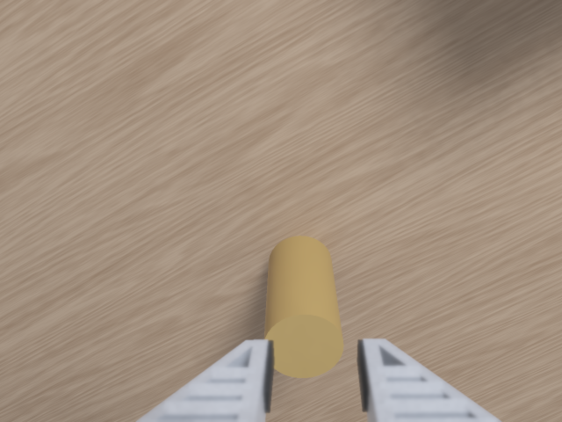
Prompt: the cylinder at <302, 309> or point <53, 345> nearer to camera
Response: the cylinder at <302, 309>

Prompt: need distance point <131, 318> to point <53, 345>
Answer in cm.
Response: about 4.9 cm

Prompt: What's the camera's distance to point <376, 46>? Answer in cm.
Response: about 24.4 cm

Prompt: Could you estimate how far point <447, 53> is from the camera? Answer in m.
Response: about 0.245 m

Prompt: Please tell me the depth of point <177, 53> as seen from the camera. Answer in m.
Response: about 0.247 m

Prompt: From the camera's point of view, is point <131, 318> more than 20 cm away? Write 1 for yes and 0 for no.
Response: 1

